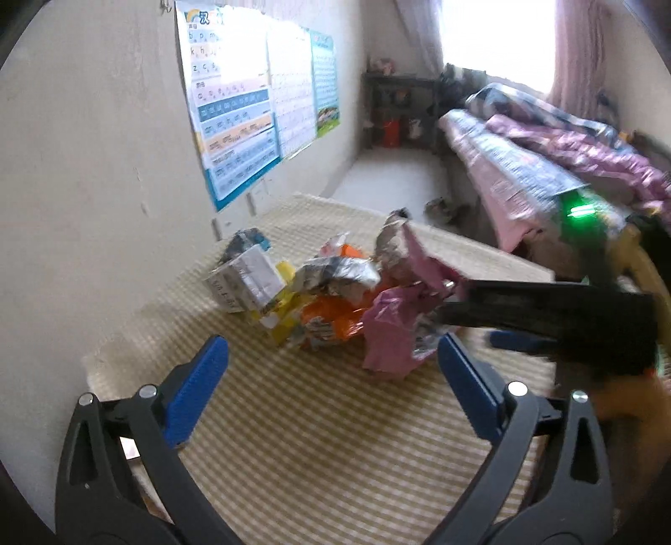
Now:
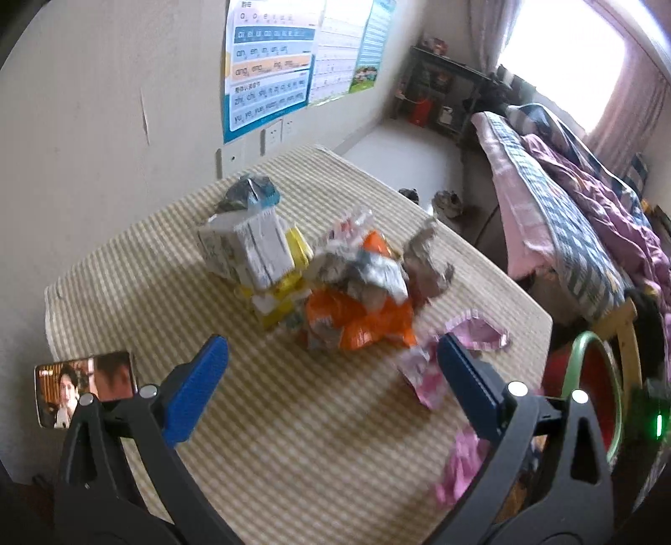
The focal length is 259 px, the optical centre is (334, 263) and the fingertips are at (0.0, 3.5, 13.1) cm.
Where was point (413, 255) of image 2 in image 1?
[382, 251]
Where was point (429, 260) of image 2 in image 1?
[397, 250]
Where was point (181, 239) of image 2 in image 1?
[197, 294]
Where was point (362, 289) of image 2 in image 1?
[339, 287]
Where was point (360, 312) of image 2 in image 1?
[347, 308]
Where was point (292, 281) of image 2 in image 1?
[288, 299]
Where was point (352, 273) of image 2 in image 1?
[327, 276]
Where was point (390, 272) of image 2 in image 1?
[359, 267]
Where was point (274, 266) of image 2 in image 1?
[269, 287]
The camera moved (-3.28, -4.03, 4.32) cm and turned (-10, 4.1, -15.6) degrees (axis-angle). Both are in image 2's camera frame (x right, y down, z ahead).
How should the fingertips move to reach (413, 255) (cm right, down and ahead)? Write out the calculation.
Match in image 1: (382, 251)
Lens distortion: small
Corrected for the turn = (382, 251) rotated by (10, -4.1, 15.6) degrees = (372, 217)
Shift in x = 372 - 413 = -41 px
Pixels from centre = 372 - 334 = 38 px
Depth = (focal length × move right - pixels from centre × move ahead) / shift = (259 × (-3.28) - 38 × 4.32) / (-41) = (-849.52 - 164.16) / (-41) = -1013.68 / (-41) = 24.7 cm
Right of the camera ≈ 7.8 cm
Down from the camera ≈ -0.7 cm
From the fingertips = (right, down, depth) - fingertips = (7.8, -0.7, 24.7) - (0.0, 3.5, 13.1) = (7.8, -4.2, 11.6) cm
Between the fingers? no
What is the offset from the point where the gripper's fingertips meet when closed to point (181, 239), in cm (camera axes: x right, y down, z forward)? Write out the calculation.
Match in image 1: (197, 294)
Lens distortion: too large to triangulate
Depth ≈ 27.5 cm
Right of the camera ≈ -18.7 cm
Down from the camera ≈ -2.9 cm
From the fingertips = (right, down, depth) - fingertips = (-18.7, -2.9, 27.5) - (0.0, 3.5, 13.1) = (-18.7, -6.4, 14.4) cm
Between the fingers? no
